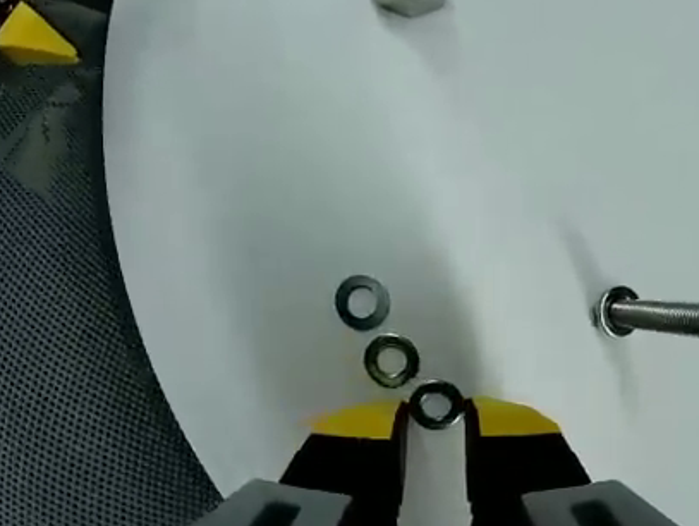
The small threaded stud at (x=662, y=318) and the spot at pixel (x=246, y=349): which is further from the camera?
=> the spot at pixel (x=246, y=349)
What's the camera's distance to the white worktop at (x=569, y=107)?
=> 12.1 centimetres
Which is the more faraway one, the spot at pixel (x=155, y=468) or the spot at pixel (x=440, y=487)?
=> the spot at pixel (x=155, y=468)
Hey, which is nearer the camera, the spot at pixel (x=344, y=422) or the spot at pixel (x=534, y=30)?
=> the spot at pixel (x=344, y=422)
